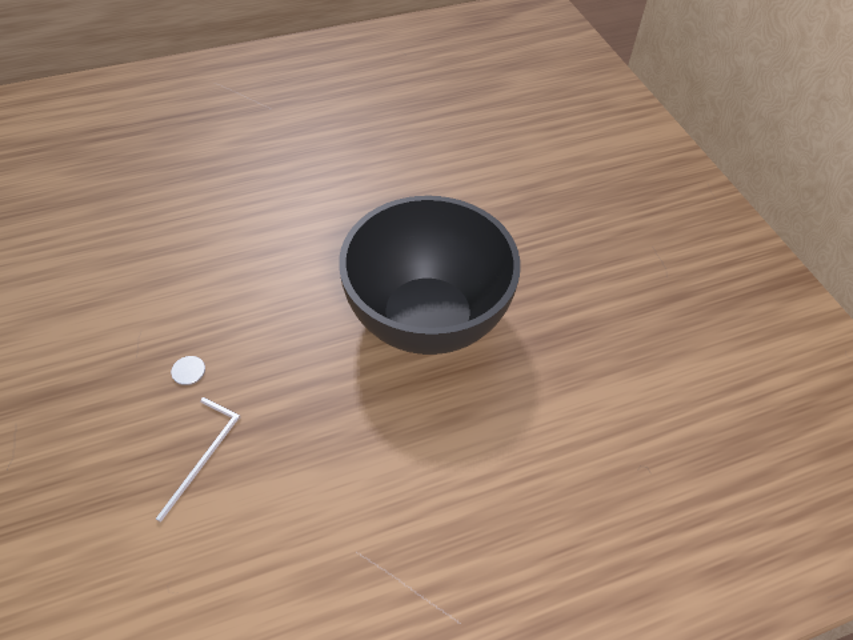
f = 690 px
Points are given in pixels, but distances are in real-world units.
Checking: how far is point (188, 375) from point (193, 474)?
6.2 cm.

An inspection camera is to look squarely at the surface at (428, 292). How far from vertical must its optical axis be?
0 degrees.

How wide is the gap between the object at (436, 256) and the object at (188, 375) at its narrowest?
9.2 cm.

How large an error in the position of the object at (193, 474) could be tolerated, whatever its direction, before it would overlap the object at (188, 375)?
1.2 cm.

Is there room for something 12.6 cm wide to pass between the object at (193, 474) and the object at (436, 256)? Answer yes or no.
No.

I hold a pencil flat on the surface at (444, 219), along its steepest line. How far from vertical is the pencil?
10 degrees.

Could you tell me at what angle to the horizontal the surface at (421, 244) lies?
60 degrees.

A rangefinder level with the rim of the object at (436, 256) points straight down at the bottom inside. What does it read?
4.7 cm.

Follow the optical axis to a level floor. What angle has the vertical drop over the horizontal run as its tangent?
54 degrees.

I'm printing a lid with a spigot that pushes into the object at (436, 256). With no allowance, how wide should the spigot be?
9.3 cm.

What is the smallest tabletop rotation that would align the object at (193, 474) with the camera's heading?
25 degrees.

